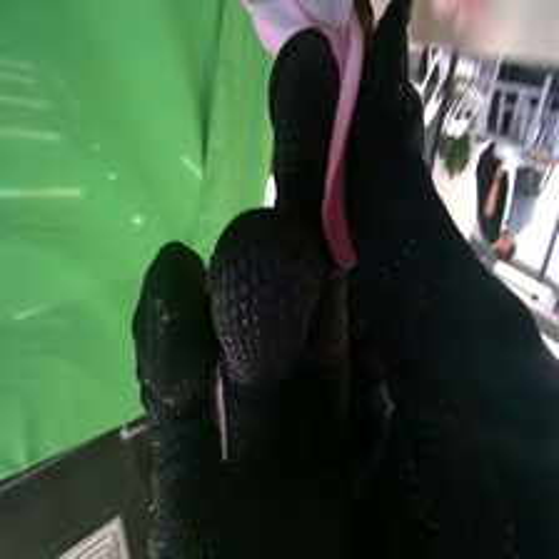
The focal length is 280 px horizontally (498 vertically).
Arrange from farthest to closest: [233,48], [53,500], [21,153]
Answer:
[53,500] > [233,48] > [21,153]

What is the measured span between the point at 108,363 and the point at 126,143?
0.534 meters

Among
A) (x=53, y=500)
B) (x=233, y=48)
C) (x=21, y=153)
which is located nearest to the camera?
(x=21, y=153)

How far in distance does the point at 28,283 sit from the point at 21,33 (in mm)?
451

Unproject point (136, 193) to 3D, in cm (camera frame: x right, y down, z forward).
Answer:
(-56.8, -18.4, 109.0)

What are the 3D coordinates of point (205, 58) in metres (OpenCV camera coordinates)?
(-0.303, -0.490, 1.115)

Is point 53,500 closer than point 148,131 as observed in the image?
No

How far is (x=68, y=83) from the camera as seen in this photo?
2.930 ft

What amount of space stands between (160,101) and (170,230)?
0.973 feet

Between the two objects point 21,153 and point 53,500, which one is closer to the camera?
point 21,153

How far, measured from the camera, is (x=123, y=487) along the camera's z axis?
7.140 feet

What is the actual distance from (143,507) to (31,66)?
1886 mm

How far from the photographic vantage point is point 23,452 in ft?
3.540

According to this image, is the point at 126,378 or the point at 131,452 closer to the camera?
the point at 126,378

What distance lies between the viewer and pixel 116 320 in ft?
3.831

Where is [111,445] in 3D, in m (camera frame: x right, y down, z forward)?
(-1.440, 0.794, 2.354)

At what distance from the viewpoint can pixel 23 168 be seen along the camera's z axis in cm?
88.1

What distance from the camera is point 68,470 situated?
216.2cm

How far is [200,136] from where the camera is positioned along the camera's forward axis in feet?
3.854

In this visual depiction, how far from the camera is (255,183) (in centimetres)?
134.6

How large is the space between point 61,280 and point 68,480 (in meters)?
1.623

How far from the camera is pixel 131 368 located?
1253 mm

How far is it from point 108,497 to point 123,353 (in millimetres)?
1327
